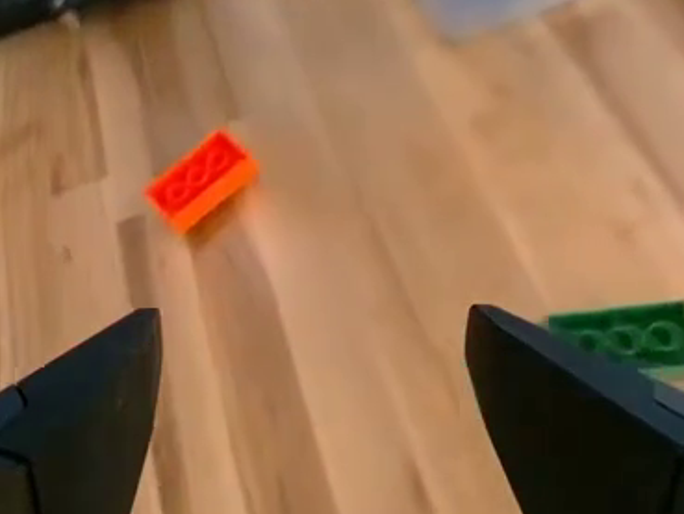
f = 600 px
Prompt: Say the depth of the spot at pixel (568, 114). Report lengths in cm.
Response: 37.9 centimeters

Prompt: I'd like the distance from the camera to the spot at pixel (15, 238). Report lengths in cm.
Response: 38.3 centimeters

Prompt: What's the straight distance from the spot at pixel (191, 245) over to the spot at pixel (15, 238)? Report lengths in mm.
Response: 129 millimeters

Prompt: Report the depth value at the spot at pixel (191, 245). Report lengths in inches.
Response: 14.4 inches

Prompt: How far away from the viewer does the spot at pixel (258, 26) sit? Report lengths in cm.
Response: 43.9 centimeters

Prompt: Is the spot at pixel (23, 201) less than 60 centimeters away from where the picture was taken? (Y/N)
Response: Y

